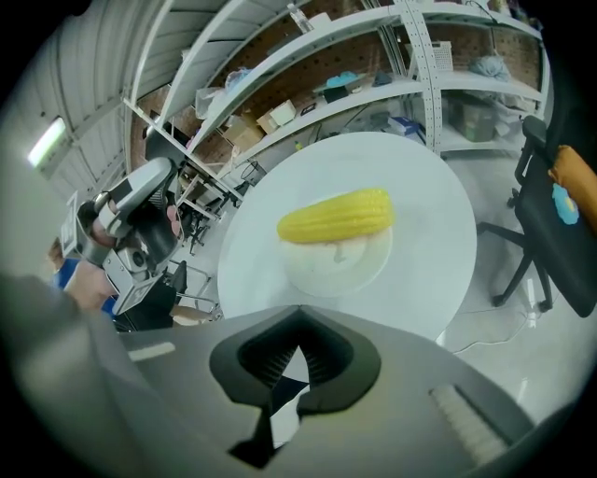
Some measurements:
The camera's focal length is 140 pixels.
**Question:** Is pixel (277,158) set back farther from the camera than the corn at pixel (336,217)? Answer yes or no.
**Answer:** Yes.

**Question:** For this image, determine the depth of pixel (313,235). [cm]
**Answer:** Around 18.2 centimetres.

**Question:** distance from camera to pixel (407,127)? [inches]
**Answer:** Around 30.4 inches.

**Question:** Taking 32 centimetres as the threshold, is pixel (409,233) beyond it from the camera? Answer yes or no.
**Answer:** No.

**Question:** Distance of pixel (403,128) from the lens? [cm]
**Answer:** Around 79.8 centimetres.

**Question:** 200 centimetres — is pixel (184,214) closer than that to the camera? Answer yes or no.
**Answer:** No.

